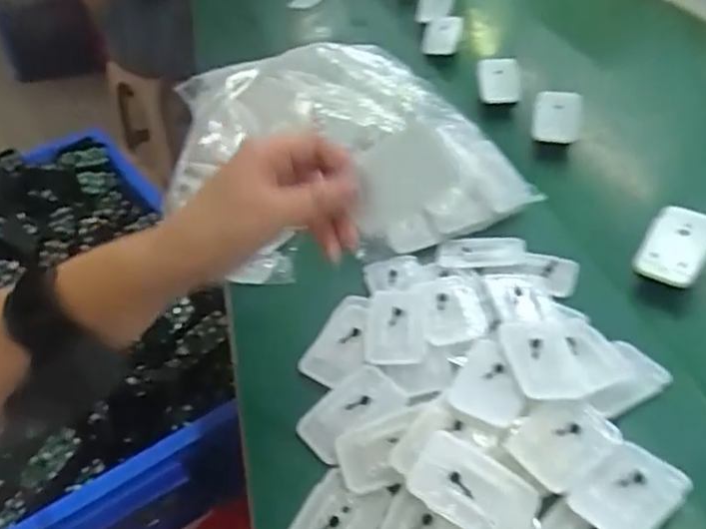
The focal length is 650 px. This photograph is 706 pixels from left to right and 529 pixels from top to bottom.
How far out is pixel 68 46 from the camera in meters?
1.518

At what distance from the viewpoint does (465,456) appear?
380 millimetres

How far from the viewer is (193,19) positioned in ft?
3.650

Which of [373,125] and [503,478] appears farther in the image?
[373,125]

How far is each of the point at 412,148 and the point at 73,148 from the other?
53.8 centimetres

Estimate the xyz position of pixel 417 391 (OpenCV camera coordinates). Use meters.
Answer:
(0.043, 0.084, 0.427)

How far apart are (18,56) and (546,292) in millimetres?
1672

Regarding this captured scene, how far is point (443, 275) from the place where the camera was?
1.657 feet

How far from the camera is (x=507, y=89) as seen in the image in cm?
72.0

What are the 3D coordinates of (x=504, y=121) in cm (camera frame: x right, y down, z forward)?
(16.2, -15.3, 69.4)

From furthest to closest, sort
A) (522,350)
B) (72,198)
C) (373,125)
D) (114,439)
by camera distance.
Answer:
1. (72,198)
2. (114,439)
3. (373,125)
4. (522,350)

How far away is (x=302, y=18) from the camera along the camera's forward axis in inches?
35.65

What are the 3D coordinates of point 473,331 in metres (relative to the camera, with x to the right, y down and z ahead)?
(0.086, 0.048, 0.461)

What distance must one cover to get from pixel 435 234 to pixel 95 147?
1.782ft

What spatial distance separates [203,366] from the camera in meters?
0.658

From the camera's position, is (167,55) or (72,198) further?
(167,55)

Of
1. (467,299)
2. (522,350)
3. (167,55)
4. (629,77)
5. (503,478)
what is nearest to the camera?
(503,478)

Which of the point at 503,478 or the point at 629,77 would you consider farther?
the point at 629,77

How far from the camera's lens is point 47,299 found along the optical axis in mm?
357

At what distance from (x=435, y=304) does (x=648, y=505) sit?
18.9 cm

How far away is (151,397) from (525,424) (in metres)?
0.383

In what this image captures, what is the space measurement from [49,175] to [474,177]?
22.08 inches

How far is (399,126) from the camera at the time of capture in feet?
1.822
